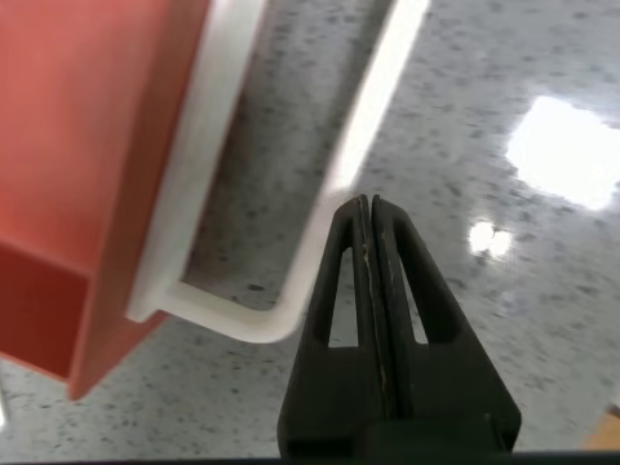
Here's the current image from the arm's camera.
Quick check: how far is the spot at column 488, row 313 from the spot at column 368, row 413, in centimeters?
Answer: 12.0 centimeters
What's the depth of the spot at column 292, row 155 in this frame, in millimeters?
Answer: 166 millimeters
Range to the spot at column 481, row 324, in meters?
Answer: 0.168 meters
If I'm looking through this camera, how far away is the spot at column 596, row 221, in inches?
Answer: 5.9 inches
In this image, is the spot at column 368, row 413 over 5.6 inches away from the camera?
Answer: nope
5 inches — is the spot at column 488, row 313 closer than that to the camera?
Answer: nope
